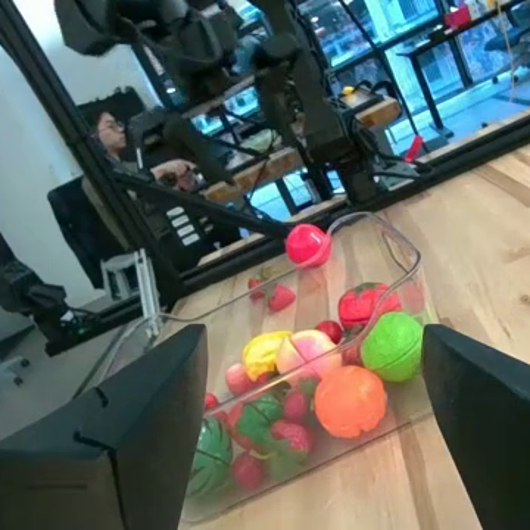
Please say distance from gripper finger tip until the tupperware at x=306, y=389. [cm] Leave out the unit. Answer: 20.7
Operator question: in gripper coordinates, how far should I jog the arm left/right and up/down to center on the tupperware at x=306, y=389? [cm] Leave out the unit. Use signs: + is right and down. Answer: 0.6, 12.7
